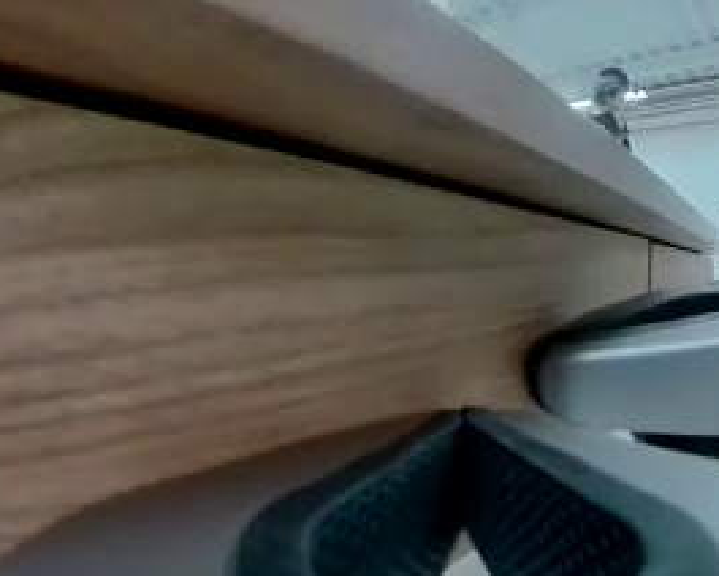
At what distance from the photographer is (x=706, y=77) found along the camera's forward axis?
329.0 cm

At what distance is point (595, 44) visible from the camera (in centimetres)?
341.9

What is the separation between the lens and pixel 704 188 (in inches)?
150.33

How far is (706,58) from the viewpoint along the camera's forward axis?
284.0 cm

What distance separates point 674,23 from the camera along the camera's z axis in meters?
2.667

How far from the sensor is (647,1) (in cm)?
249.0

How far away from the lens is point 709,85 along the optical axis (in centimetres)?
328.1

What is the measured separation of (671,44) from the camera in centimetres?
301.1

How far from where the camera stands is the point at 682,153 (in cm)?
395.6
